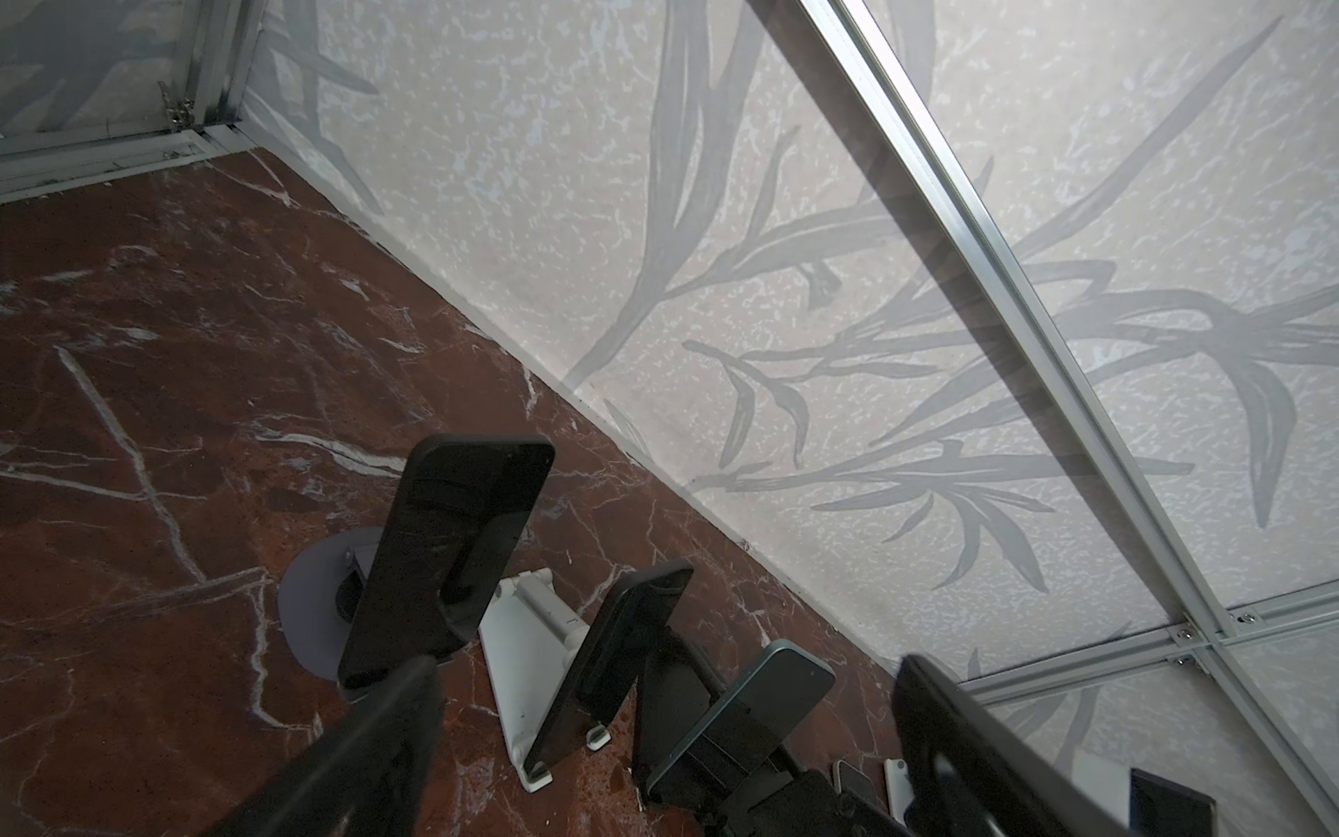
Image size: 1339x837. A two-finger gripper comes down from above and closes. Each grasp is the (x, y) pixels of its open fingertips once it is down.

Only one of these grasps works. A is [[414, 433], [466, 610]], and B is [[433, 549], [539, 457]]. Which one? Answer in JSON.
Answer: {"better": "A", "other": "slips"}

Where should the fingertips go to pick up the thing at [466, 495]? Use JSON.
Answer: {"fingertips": [[471, 423], [519, 578]]}

